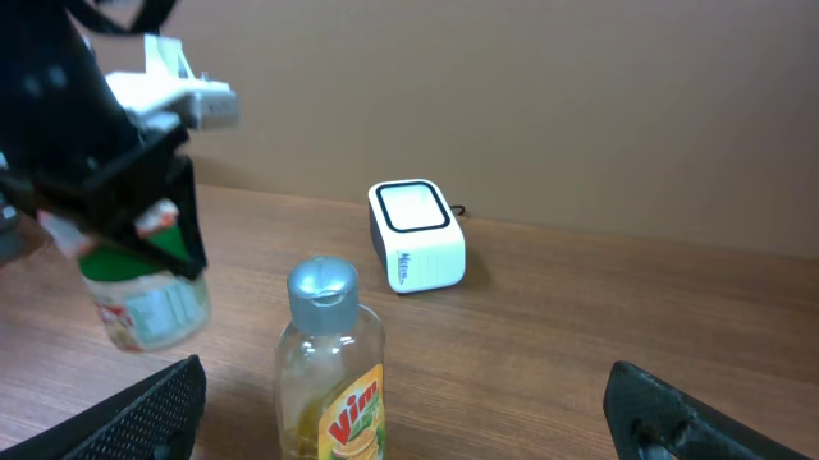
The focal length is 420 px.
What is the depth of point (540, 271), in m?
0.499
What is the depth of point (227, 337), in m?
0.385
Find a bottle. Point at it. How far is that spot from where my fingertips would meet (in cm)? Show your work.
Where the fingertips would meet: at (404, 381), depth ~ 9.5 cm
Bottle: at (330, 343), depth ~ 18.2 cm
Forward = object depth - fingertip depth = 18.2 - 9.5 = 8.7 cm
Right of the fingertips ~ -3.3 cm
Down from the fingertips ~ 1.5 cm
Distance = sqrt(forward**2 + right**2 + down**2) = sqrt(8.7**2 + (-3.3)**2 + 1.5**2) = 9.4 cm
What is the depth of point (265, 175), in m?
0.717
